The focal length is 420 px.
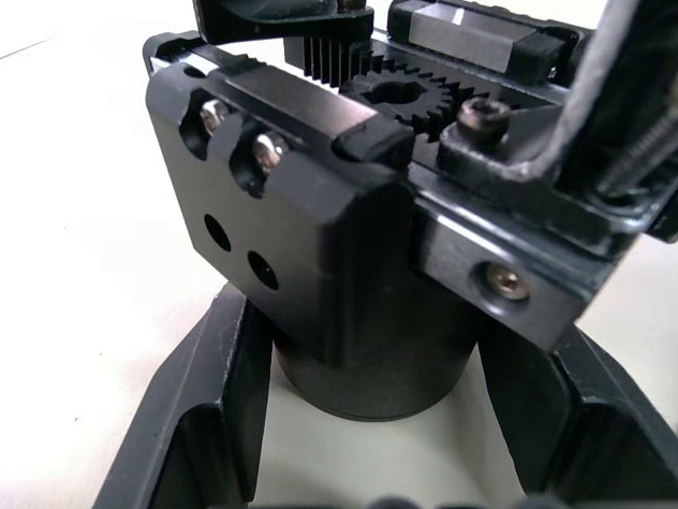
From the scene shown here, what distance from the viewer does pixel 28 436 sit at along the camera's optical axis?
0.086m

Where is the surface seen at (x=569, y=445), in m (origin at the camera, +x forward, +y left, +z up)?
(0.062, -0.034, -0.028)

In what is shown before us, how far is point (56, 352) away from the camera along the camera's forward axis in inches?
3.86

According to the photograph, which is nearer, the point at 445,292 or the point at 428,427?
the point at 445,292

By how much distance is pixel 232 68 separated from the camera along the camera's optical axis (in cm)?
6.1

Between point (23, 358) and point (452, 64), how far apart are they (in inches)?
4.37

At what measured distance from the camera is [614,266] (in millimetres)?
48

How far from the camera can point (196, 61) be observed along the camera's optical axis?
0.064 m

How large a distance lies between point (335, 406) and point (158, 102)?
0.061 metres

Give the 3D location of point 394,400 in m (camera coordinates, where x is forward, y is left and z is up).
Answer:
(0.081, -0.011, -0.028)

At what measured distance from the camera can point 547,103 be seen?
60 mm

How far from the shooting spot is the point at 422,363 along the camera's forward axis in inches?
3.04

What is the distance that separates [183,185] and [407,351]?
44mm

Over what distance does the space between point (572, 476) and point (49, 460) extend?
3.76 inches

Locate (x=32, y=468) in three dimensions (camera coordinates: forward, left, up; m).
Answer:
(0.082, 0.060, -0.042)

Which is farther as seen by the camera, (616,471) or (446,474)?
(446,474)

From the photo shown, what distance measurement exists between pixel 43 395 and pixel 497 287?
9.7 cm

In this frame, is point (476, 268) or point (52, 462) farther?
point (52, 462)

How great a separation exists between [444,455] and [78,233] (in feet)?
0.377

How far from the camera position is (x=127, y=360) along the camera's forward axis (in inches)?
3.82

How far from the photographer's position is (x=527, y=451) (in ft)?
0.229
